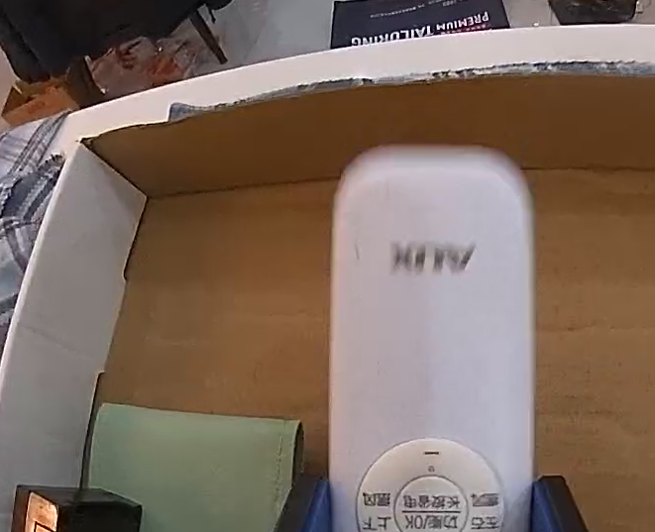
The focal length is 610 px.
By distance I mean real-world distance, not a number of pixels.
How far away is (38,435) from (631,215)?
0.18 m

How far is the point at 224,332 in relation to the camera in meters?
0.18

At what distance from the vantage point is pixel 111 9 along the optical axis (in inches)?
47.06

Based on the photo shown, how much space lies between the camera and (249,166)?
191 mm

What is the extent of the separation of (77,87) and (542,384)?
1.66 meters

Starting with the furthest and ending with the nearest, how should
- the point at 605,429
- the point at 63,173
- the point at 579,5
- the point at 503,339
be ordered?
the point at 579,5 > the point at 63,173 > the point at 605,429 > the point at 503,339

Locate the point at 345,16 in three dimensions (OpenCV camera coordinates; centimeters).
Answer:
(2.9, -66.2, 152.1)

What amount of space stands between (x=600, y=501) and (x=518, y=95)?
104mm

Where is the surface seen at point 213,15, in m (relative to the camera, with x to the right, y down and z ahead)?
(-0.332, -0.695, 1.575)

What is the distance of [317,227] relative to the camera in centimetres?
18.7

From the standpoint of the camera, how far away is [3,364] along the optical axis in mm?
158

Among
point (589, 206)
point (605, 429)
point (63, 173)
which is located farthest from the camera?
point (63, 173)

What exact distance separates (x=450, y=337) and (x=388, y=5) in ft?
5.08

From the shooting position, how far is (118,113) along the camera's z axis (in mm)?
295

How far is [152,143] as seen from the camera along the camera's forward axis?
0.617 feet

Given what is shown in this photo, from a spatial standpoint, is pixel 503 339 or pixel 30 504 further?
pixel 30 504

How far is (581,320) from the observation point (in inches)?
5.83

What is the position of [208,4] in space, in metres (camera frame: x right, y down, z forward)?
(-0.304, -0.635, 1.371)

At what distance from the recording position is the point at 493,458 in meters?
0.11

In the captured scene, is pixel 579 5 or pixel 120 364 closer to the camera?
pixel 120 364

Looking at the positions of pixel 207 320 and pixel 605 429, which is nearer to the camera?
pixel 605 429

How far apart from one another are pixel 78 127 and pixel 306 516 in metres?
0.27

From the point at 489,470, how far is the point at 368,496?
0.077 ft
